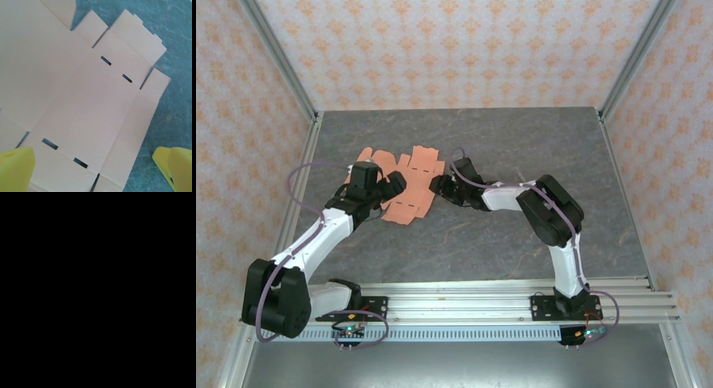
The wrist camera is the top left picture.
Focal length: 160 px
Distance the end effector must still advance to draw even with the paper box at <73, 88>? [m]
approx. 0.13 m

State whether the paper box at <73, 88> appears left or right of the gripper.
left

